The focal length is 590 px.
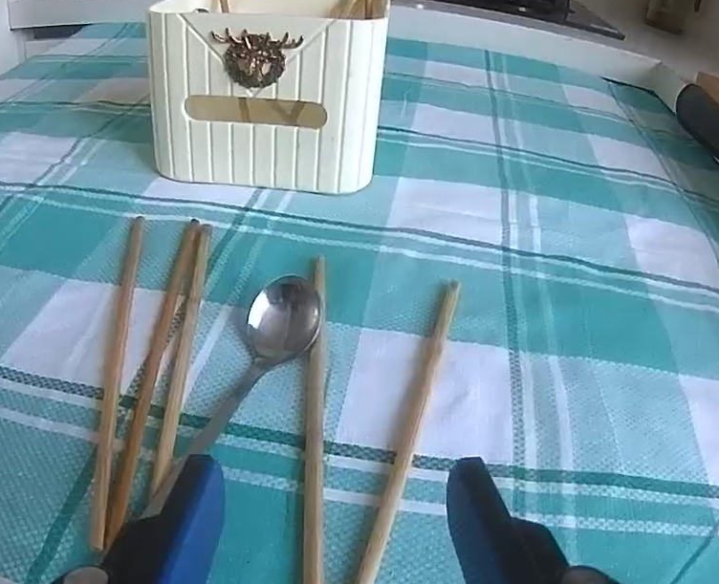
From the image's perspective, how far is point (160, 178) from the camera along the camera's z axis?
412mm

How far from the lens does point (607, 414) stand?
0.264 meters

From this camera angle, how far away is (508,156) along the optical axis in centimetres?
49.7

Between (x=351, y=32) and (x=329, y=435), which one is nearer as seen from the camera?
(x=329, y=435)

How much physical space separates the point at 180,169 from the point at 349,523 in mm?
289

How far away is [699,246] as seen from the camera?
1.346ft

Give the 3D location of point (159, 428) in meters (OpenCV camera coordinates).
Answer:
(-0.085, 0.058, 0.235)

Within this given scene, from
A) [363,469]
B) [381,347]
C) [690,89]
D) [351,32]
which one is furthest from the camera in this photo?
[690,89]

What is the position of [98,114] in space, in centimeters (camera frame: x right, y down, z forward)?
(-24.8, -17.3, 50.6)

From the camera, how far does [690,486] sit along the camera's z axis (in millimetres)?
231

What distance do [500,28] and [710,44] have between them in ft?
1.837

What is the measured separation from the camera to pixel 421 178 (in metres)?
0.441

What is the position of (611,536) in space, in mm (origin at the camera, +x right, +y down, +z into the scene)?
(105, 99, 211)

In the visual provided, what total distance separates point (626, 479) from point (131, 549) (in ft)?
0.726

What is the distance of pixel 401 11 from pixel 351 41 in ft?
1.538

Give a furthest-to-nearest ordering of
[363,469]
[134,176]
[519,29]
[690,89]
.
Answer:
1. [519,29]
2. [690,89]
3. [134,176]
4. [363,469]

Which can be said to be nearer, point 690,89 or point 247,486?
point 247,486

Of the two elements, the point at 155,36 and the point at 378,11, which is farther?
the point at 378,11

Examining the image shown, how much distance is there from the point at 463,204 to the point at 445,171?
53 millimetres

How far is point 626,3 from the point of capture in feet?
3.800

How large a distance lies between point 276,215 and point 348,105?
86 mm

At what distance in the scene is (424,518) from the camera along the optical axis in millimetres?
215

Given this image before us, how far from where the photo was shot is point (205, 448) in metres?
0.225
